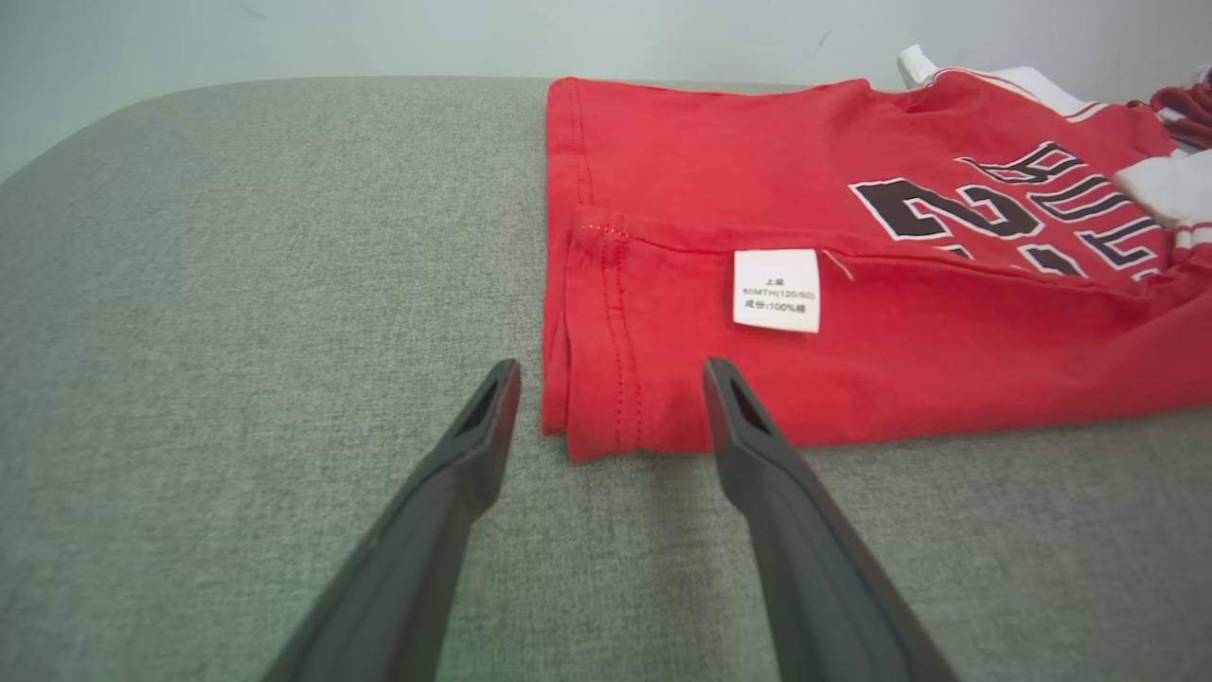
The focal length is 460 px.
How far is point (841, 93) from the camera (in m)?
0.256
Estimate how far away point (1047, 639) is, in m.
0.099
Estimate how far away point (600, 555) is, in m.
0.107
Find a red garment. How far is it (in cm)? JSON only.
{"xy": [966, 344], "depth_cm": 14.2}
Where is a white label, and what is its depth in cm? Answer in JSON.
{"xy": [776, 278], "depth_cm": 14.1}
